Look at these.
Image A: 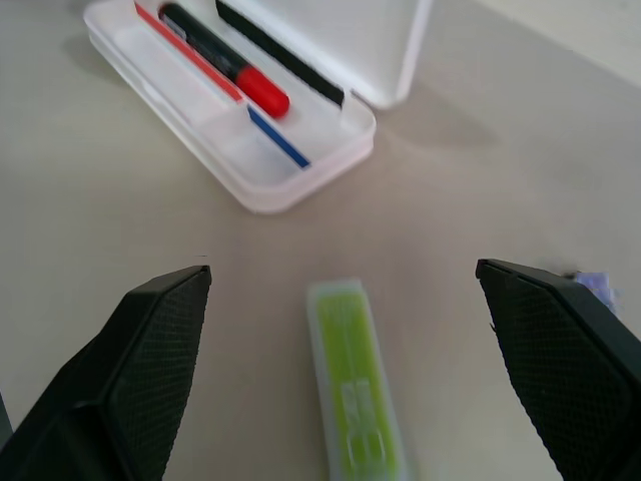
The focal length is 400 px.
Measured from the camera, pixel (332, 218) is 198 millimeters away.
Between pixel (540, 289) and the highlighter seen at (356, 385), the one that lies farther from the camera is the highlighter seen at (356, 385).
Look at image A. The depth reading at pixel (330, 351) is 162 millimeters.
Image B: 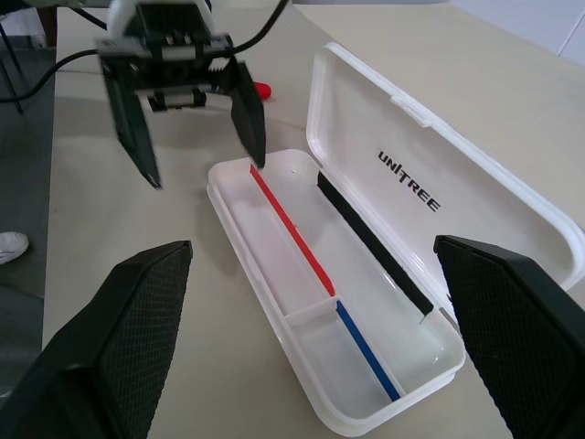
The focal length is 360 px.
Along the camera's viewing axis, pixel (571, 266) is 138 millimeters out.
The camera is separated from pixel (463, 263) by 87 millimeters.
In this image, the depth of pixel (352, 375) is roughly 194 millimeters.
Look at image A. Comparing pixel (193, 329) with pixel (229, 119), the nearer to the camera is pixel (193, 329).
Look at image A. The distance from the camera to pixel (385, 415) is 149 millimeters.
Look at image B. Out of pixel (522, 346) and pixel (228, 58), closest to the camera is pixel (522, 346).
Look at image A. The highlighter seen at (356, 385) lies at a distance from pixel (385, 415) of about 15 millimeters.
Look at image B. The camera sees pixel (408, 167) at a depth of 219 millimeters.
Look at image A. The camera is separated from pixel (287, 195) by 201 millimeters.
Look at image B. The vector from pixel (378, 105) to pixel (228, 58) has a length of 100 millimeters.
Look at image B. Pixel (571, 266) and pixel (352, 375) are 115 millimeters apart.
